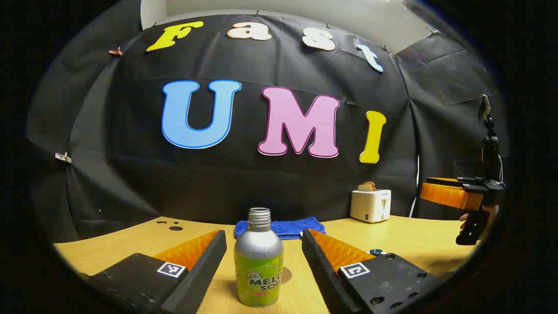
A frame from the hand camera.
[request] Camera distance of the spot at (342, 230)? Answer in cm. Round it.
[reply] 53 cm or so.
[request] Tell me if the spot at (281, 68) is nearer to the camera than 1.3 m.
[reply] Yes.
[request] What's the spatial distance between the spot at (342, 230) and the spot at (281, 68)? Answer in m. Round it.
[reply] I get 0.80 m.
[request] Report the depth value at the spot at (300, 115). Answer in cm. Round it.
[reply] Roughly 62 cm.
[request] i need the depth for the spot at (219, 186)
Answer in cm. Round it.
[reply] Looks like 57 cm.
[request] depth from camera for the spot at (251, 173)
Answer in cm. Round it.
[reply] I'd say 59 cm.
